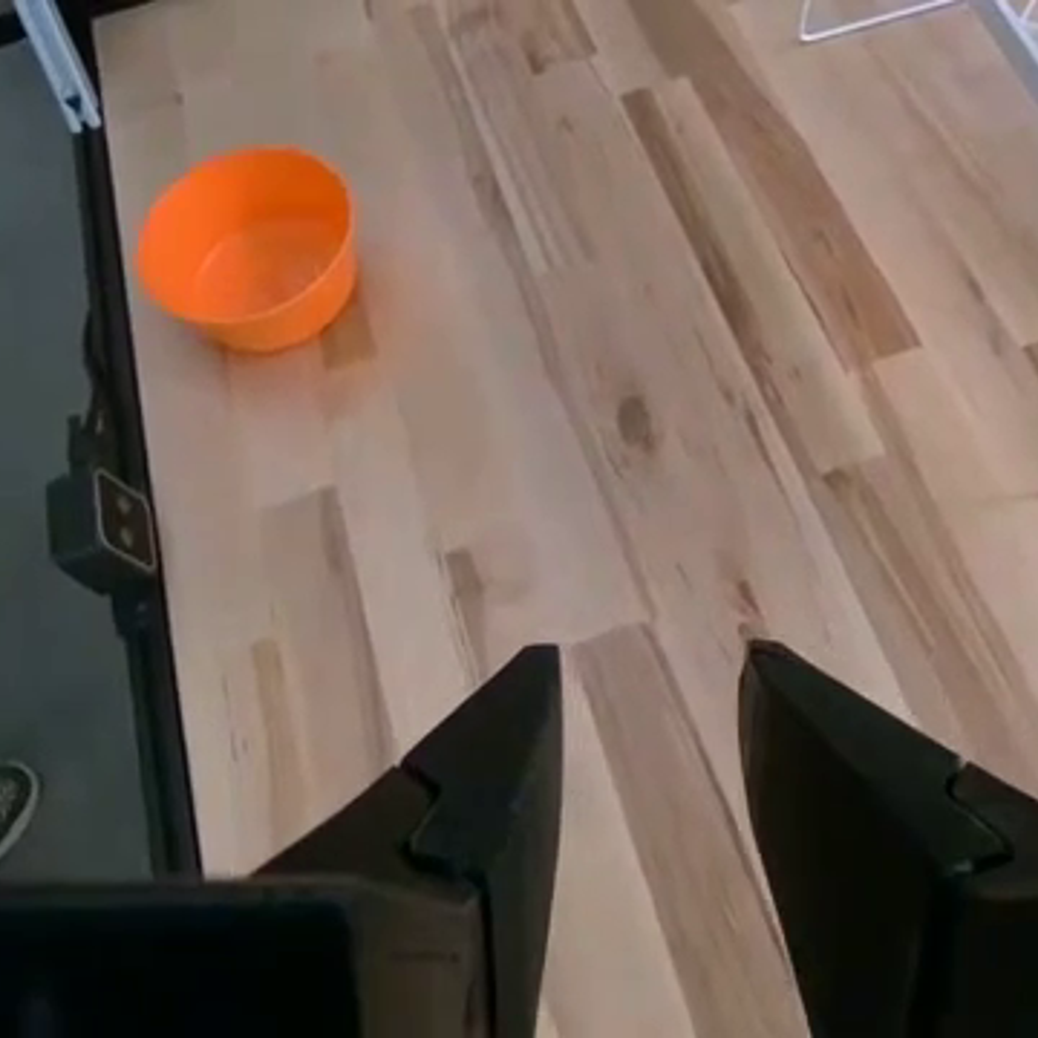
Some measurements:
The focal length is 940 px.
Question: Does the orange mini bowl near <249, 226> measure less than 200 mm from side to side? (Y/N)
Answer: Y

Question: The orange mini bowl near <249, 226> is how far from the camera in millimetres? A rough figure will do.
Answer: 544

